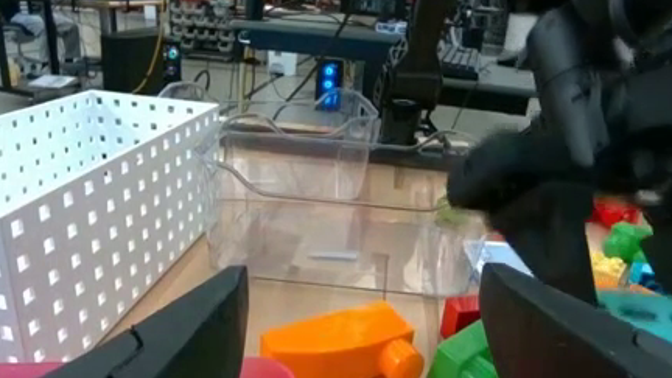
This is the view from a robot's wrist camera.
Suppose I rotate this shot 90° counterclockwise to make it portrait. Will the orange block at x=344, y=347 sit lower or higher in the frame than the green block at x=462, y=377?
lower
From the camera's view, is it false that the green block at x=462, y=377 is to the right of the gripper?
no
